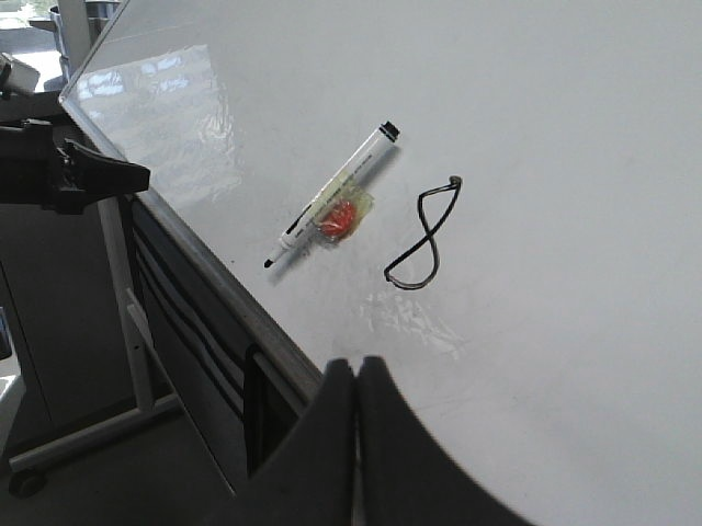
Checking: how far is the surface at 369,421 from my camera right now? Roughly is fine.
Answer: About 3 in
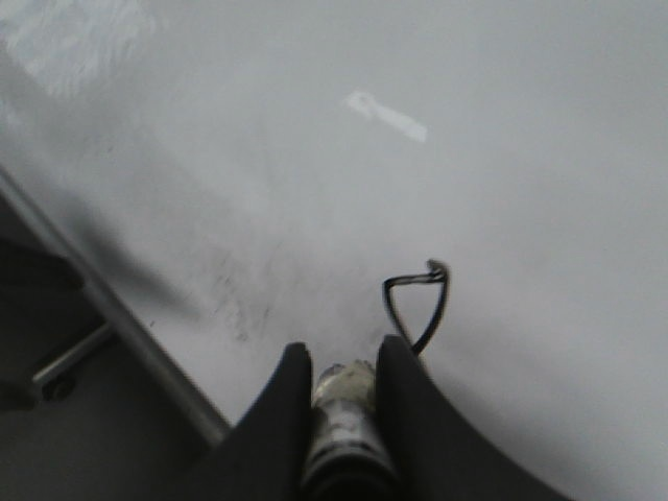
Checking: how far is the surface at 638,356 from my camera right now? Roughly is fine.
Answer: About 7 in
